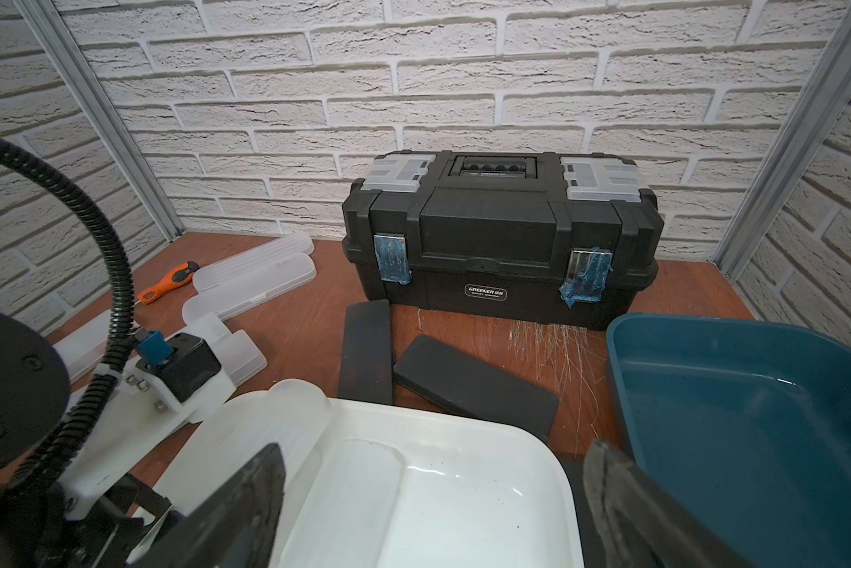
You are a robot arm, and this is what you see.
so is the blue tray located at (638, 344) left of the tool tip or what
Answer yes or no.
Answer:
No
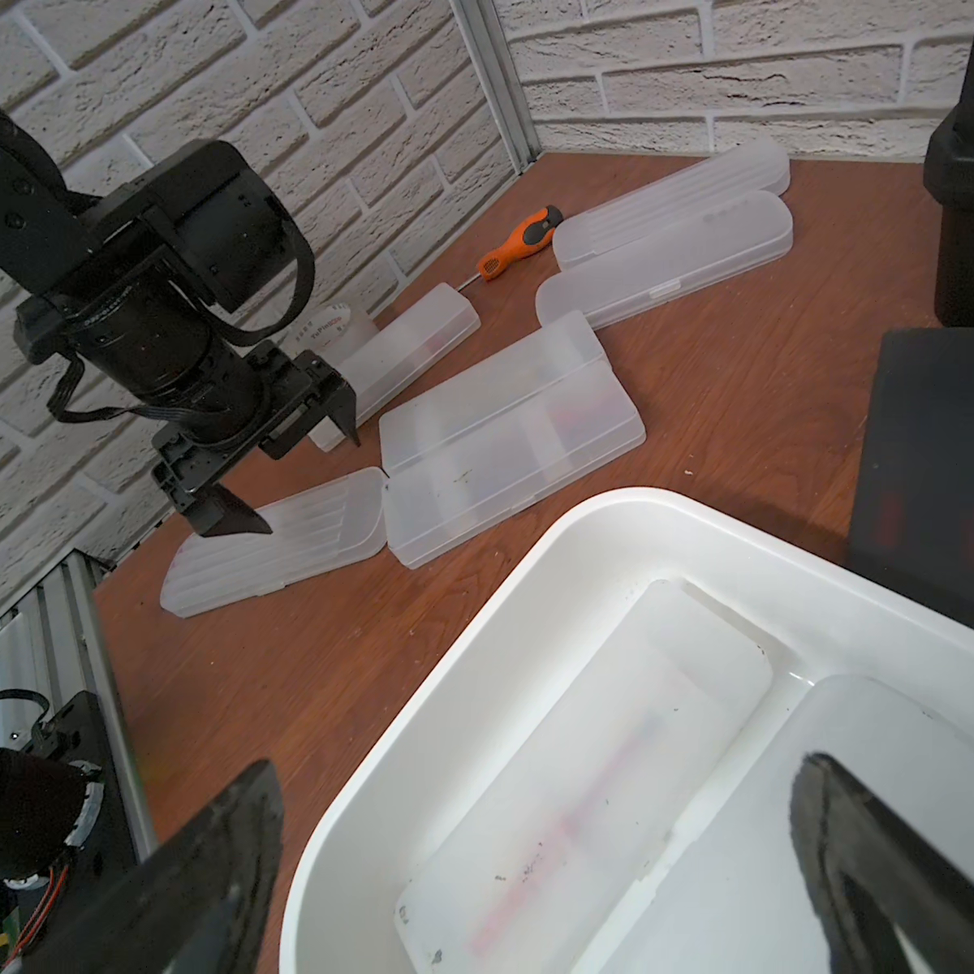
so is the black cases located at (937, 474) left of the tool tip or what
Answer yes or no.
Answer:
No
